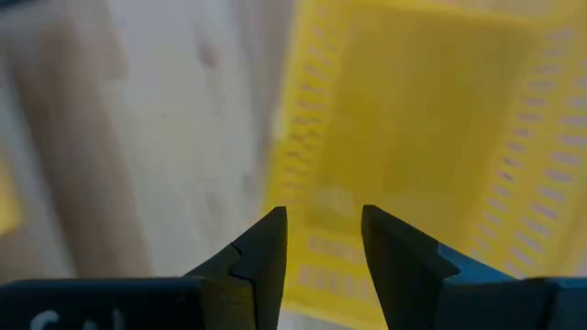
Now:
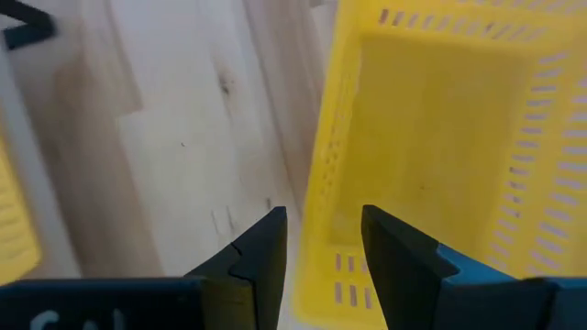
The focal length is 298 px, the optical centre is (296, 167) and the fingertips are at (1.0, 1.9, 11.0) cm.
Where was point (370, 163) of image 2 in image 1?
[351, 144]
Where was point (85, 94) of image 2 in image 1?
[72, 60]
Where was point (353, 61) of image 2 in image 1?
[336, 35]
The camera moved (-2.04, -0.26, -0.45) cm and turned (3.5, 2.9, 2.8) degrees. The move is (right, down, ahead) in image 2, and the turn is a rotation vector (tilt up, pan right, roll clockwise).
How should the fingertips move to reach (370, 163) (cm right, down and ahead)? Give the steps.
In image 1: (351, 144)
Lens distortion: small
Without the rotation = (351, 144) rotated by (-3.5, -2.9, -2.8) degrees = (335, 160)
Disparity in x = 335 - 370 = -35 px
Pixels from centre = 335 - 296 = 39 px
Depth = (focal length * move right - pixels from centre * move ahead) / disparity = (298 * (-2.04) - 39 * (-0.45)) / (-35) = (-607.92 - (-17.55)) / (-35) = -590.37 / (-35) = 16.9 cm
Right of the camera = (x - centre x) * depth / focal length = (370 - 296) * 16.9 / 298 = 4.2 cm
Down from the camera = (y - centre y) * depth / focal length = (163 - 167) * 16.9 / 298 = -0.2 cm
From the fingertips = (right, down, depth) - fingertips = (4.2, -0.2, 16.9) - (1.0, 1.9, 11.0) = (3.2, -2.1, 5.9) cm
If I closed now, would that point be between the fingertips? no
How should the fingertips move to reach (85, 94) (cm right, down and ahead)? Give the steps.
In image 1: (72, 60)
Lens distortion: small
Without the rotation = (72, 60) rotated by (-3.5, -2.9, -2.8) degrees = (47, 88)
Disparity in x = 47 - 85 = -38 px
Pixels from centre = 47 - 296 = -249 px
Depth = (focal length * move right - pixels from centre * move ahead) / disparity = (298 * (-2.04) - (-249) * (-0.45)) / (-38) = (-607.92 - 112.05) / (-38) = -719.97 / (-38) = 18.9 cm
Right of the camera ~ -13.6 cm
Down from the camera ~ -4.7 cm
From the fingertips = (right, down, depth) - fingertips = (-13.6, -4.7, 18.9) - (1.0, 1.9, 11.0) = (-14.6, -6.6, 7.9) cm
If I closed now, would that point be between the fingertips? no
